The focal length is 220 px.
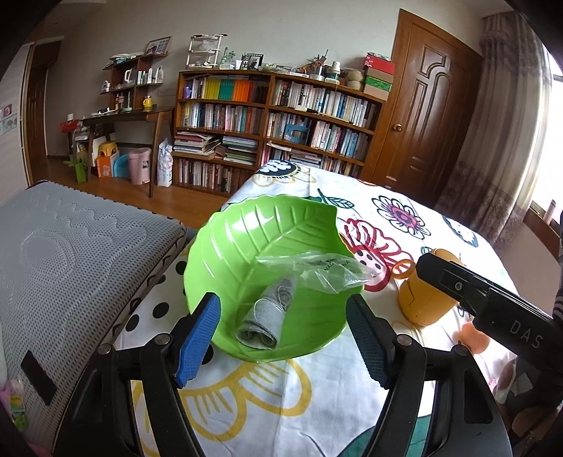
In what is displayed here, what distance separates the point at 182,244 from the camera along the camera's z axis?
0.760m

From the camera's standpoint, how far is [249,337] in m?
0.156

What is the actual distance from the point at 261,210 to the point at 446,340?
31.1 centimetres

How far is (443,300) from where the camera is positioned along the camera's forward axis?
17.7 centimetres

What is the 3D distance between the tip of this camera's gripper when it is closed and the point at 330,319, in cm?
7.0

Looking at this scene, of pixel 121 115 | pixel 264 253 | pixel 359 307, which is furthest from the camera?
pixel 121 115

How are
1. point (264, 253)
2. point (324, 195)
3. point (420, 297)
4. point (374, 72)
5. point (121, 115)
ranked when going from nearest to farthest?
point (420, 297), point (264, 253), point (324, 195), point (374, 72), point (121, 115)

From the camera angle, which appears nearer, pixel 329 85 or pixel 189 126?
pixel 329 85

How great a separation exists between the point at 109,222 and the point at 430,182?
226.7cm

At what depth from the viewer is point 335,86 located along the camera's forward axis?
1180mm

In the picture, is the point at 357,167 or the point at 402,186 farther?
the point at 402,186

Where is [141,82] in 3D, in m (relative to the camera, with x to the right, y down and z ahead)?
(-1.305, -1.455, 1.290)

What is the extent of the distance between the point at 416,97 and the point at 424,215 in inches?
58.82

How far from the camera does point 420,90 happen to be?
116.7 cm

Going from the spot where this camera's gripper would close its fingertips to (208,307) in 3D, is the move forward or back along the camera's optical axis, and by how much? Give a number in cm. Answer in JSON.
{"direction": "back", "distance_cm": 3.2}

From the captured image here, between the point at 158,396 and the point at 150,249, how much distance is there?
0.713 metres

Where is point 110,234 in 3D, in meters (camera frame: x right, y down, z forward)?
(-0.651, -0.015, 0.632)

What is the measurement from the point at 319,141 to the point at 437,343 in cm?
152.7

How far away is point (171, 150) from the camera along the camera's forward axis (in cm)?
158.3

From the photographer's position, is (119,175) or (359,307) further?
(119,175)

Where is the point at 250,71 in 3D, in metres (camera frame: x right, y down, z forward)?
(-0.227, -1.205, 1.210)

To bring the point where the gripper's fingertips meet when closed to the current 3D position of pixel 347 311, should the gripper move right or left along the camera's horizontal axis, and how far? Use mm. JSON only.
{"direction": "right", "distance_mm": 36}

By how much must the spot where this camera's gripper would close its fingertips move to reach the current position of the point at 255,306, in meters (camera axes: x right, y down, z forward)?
(-0.021, 0.021, 0.040)

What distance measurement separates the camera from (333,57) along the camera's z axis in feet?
3.851

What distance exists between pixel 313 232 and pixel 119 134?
8.932 ft

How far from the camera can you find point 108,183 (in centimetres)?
164.6

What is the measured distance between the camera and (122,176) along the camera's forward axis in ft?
5.824
